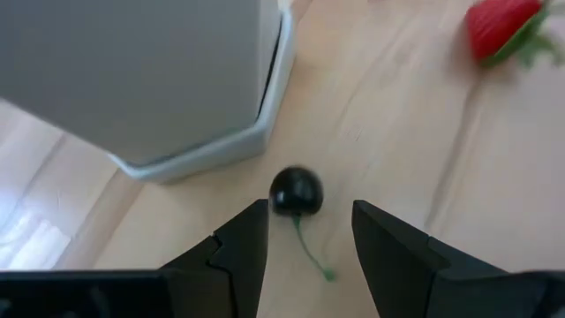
**Question:** How far apart are the spot at (507,193) and the spot at (328,260) in real space, point to point? Report lengths in cm. Round it.
**Answer:** Approx. 9 centimetres.

**Question:** Find the distance between the spot at (163,253) and the camera. Report lengths in cm. Round it.
**Answer:** Approx. 14 centimetres.

**Question:** How far apart are the spot at (207,120) and the spot at (392,123) in real space, point to point? Report lengths in cm. Round it.
**Answer:** Approx. 9 centimetres.

